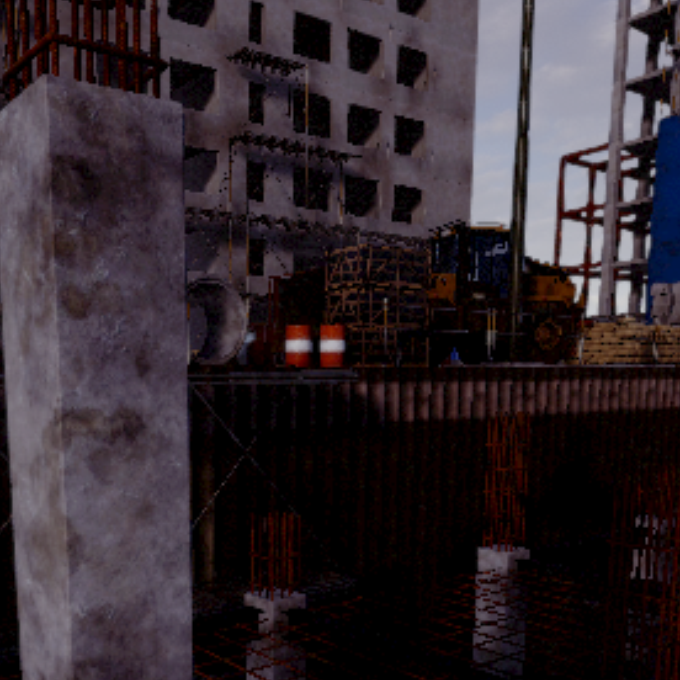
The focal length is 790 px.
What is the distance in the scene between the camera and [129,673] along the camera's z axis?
3.12 metres

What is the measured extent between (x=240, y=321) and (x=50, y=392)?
13.0 metres

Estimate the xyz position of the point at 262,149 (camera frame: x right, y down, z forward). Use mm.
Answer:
(-4580, -9896, 45824)

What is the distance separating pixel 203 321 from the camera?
45605 millimetres

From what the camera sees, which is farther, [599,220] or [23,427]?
[599,220]

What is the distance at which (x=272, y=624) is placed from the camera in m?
9.89

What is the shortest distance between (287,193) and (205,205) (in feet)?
14.7

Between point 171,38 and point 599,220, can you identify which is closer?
point 171,38

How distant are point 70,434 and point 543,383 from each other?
65.1ft

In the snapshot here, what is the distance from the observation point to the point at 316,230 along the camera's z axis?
48608 millimetres

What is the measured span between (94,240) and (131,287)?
233mm

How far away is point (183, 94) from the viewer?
47.5m

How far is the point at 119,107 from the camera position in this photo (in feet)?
10.8

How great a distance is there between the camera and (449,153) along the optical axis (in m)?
56.7

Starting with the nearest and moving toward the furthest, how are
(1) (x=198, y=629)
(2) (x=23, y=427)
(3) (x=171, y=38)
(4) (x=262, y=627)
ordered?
(2) (x=23, y=427) < (1) (x=198, y=629) < (4) (x=262, y=627) < (3) (x=171, y=38)

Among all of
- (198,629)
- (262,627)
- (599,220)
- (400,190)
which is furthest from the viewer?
(599,220)

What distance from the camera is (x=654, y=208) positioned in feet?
191

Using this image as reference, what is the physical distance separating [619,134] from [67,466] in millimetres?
64355

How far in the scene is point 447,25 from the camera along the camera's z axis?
186ft

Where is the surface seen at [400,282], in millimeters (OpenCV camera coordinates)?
(1262, -1177, 19573)

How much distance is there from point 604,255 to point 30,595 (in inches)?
2464

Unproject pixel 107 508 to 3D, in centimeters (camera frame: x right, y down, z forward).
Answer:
(-97, 69, 311)
